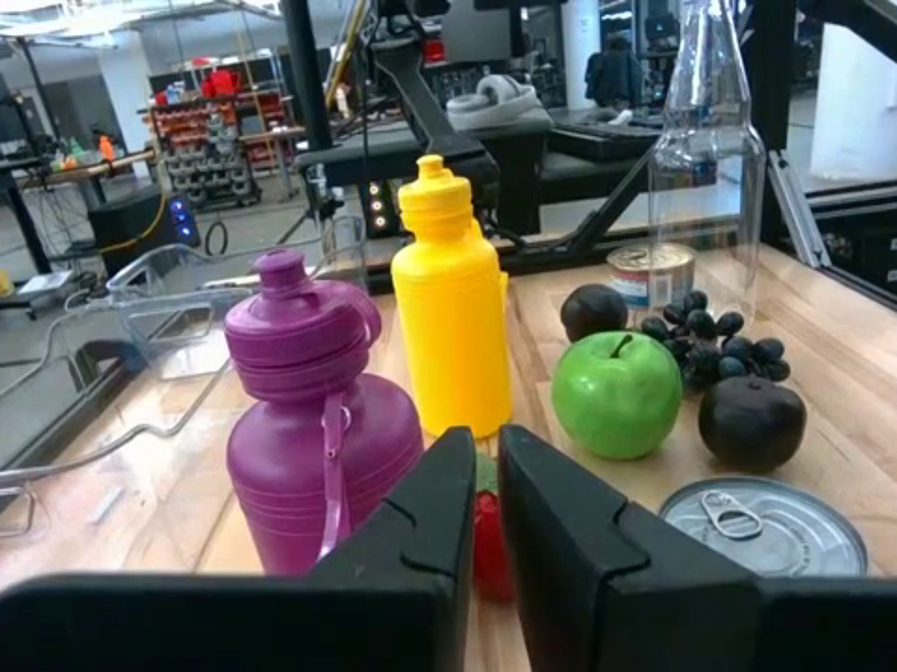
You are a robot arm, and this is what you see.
- If the image were rotated 90 degrees clockwise, would the green apple at x=615, y=381 be below or above the yellow bottle at x=449, y=279?
- Below
- If the items were listed from top to bottom as they appear in the image, would the green apple at x=615, y=381 come after the red strawberry at x=490, y=557?
- No
- To make space for a caption beside the purple bottle at x=324, y=445, away from the green apple at x=615, y=381, should the image be padded on the right or left edge?
- Left
- In a nearest-first ordering of the green apple at x=615, y=381 and the purple bottle at x=324, y=445 by distance from the camera, would placing the purple bottle at x=324, y=445 first be wrong or correct?
- Correct
- Looking through the wrist camera, on which side of the gripper would you find the purple bottle at x=324, y=445: left or right?
- Left
